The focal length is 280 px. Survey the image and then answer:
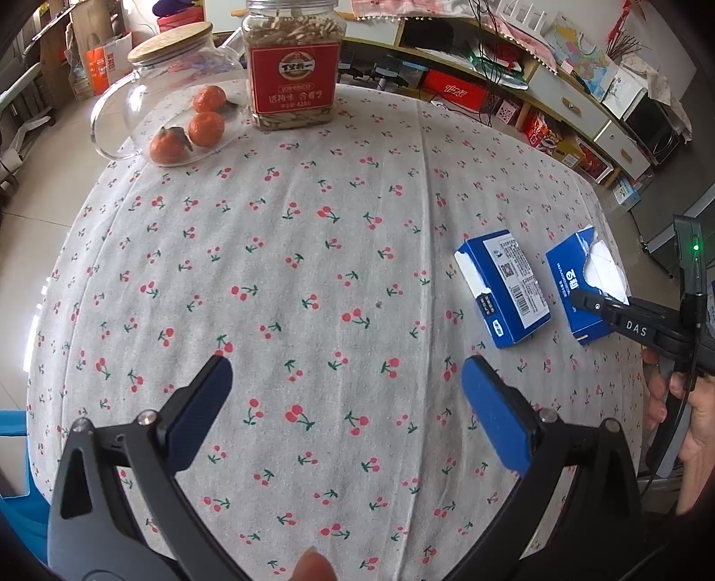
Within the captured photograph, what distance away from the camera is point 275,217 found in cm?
20.9

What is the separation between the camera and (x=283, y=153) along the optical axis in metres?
0.238

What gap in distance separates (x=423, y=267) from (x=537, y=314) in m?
0.108

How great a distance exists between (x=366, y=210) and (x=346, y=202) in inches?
0.70

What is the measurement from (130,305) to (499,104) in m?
1.420

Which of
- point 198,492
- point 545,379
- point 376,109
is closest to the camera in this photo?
point 198,492

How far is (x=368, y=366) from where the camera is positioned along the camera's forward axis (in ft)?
0.570

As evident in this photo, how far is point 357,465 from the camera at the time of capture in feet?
0.479

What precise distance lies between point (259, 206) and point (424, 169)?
6.35 inches

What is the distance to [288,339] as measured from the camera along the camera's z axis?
0.174 m

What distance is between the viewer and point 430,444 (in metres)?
0.155

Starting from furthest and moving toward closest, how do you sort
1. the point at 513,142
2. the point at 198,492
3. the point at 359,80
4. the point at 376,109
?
1. the point at 359,80
2. the point at 513,142
3. the point at 376,109
4. the point at 198,492

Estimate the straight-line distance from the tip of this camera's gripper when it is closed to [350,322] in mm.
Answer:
54

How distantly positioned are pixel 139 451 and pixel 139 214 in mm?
227

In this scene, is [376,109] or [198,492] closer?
[198,492]

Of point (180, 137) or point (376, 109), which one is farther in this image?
point (376, 109)

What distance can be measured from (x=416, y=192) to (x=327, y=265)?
11.1cm

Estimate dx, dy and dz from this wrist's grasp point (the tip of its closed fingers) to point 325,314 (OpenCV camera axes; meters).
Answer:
(-0.014, -0.012, 0.054)

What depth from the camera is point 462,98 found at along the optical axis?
2.992 ft

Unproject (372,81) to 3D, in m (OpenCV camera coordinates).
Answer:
(0.100, -0.749, 0.833)

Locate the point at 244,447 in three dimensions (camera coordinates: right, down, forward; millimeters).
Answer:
(-64, 104, 141)

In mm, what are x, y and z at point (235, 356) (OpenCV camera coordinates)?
(-72, 49, 164)

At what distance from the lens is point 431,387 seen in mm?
172

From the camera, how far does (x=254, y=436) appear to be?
0.477ft

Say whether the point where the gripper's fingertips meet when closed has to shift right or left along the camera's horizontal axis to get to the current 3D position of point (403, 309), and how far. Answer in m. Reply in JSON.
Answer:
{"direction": "right", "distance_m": 0.041}

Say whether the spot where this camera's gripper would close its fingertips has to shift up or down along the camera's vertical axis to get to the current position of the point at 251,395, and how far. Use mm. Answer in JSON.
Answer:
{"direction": "down", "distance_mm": 38}

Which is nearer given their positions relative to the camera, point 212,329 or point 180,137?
point 212,329
